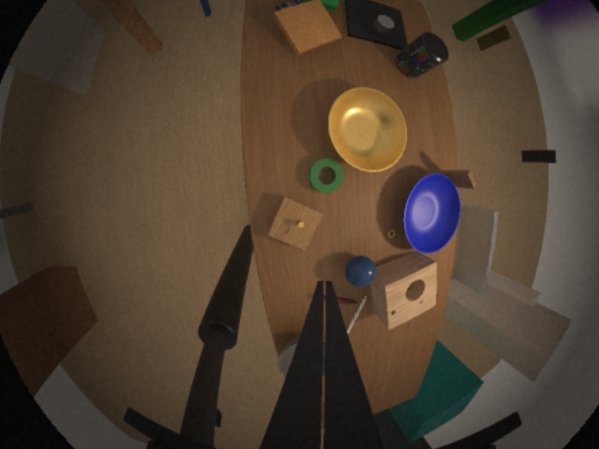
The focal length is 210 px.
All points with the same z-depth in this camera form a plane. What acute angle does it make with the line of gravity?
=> approximately 76 degrees
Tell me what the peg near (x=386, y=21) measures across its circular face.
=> approximately 42 millimetres
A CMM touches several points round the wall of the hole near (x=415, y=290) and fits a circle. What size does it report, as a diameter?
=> approximately 51 millimetres
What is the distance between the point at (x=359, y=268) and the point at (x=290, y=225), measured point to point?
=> approximately 147 millimetres
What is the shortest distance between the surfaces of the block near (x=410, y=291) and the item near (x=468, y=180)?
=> approximately 175 millimetres
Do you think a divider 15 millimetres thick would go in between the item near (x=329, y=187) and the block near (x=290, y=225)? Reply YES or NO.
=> YES
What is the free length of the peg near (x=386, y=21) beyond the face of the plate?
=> approximately 24 millimetres
